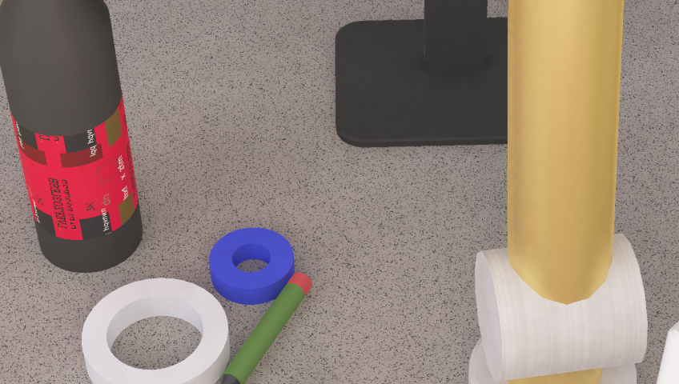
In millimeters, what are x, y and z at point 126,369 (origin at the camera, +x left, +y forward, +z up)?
(163, 1313, -136)

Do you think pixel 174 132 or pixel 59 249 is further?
pixel 174 132

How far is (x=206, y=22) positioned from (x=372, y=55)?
0.568 feet

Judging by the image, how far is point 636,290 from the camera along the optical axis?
1196mm

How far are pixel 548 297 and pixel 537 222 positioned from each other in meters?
0.062

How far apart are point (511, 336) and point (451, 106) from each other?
1.285 ft

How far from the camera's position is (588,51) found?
1082mm

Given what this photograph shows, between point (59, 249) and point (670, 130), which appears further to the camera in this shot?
point (670, 130)

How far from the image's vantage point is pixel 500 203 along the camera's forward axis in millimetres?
1463

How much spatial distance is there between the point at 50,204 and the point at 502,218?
0.380 metres

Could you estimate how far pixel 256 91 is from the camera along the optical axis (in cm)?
157.5

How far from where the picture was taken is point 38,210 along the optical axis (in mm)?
1384

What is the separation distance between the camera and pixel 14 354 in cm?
135.8

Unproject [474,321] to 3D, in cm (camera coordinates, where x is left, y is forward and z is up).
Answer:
(-10.8, 136.9, -10.4)

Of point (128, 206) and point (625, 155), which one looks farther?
point (625, 155)

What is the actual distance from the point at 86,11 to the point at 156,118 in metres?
0.299

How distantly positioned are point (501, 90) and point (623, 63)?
0.125 meters

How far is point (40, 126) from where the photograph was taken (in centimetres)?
130.5

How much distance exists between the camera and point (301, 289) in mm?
1378

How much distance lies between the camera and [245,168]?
1502mm

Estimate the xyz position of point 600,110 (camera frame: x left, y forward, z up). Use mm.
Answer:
(-170, 1111, 53)
